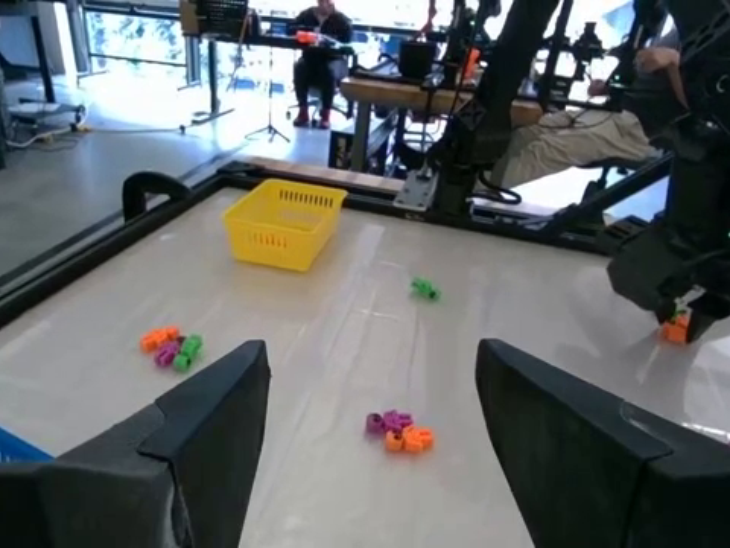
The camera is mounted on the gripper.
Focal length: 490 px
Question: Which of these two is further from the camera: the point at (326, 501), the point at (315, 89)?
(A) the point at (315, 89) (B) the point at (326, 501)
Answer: A

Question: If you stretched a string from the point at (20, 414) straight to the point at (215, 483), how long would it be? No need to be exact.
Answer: 0.4 meters

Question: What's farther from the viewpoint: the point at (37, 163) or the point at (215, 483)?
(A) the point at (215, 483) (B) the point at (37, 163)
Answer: B

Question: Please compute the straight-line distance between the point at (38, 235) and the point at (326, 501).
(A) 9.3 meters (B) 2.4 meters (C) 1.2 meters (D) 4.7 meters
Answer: B

